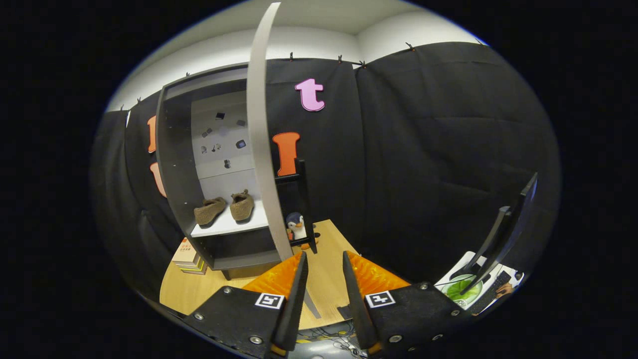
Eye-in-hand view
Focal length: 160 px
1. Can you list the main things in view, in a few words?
Cabinet, brown shoes, penguin toy, letters, books, black curtain, gripper
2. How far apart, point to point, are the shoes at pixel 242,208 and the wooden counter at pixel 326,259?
0.464 meters
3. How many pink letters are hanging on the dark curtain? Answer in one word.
One
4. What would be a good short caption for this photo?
Robot gripper facing an open cabinet with shoes
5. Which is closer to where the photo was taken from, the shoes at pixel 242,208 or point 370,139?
The shoes at pixel 242,208
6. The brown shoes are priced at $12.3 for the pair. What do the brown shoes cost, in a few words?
$12.3 for the pair
